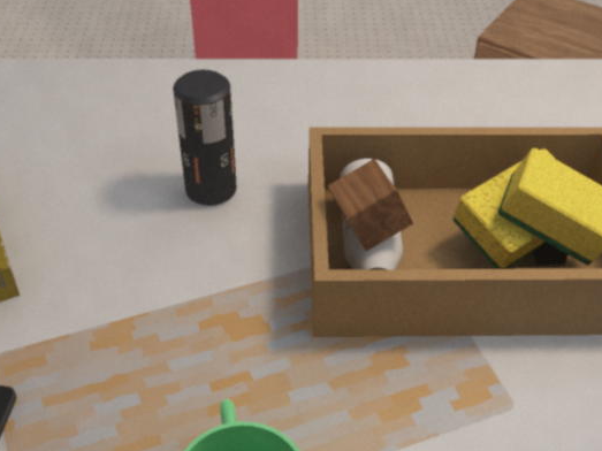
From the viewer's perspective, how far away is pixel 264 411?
657 mm

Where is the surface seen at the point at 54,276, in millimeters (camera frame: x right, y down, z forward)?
(-229, 48, 758)

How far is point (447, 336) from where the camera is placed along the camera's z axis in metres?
0.712

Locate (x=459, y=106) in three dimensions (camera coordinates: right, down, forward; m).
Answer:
(0.186, -0.139, 0.951)

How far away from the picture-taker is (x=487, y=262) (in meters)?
0.771

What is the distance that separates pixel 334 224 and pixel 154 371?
233 mm

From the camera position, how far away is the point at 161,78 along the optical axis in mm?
983

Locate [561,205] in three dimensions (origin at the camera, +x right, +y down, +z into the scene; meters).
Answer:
(0.220, -0.017, 0.684)

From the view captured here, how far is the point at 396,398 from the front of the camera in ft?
2.188

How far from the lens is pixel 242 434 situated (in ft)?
1.856

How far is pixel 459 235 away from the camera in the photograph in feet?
2.614

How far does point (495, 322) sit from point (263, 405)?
0.696 feet

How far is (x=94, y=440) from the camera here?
0.638 meters

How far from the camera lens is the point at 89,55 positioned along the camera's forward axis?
8.850 feet

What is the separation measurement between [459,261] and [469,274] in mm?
109
